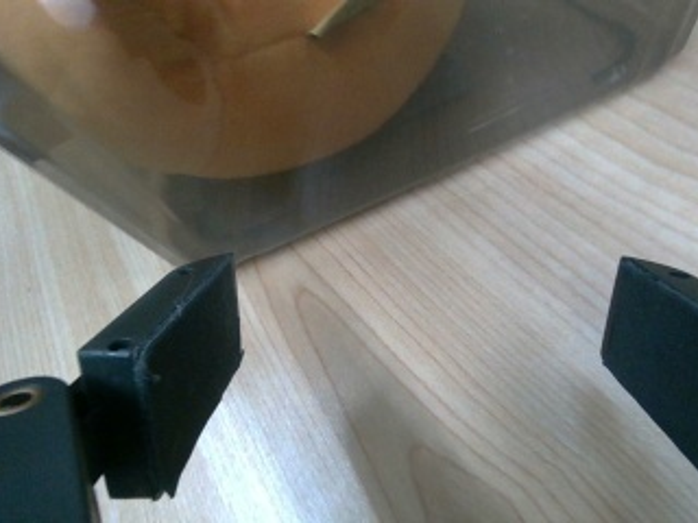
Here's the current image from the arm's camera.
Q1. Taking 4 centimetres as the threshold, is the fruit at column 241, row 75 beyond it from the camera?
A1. yes

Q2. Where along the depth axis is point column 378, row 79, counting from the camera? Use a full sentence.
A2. In this image, the depth of point column 378, row 79 is roughly 12.0 centimetres.

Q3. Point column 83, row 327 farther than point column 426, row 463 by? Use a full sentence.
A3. The additional distance from the camera to point column 83, row 327, beyond point column 426, row 463, is 5.6 centimetres.

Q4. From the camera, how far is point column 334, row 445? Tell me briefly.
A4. The depth at point column 334, row 445 is 12.1 centimetres.

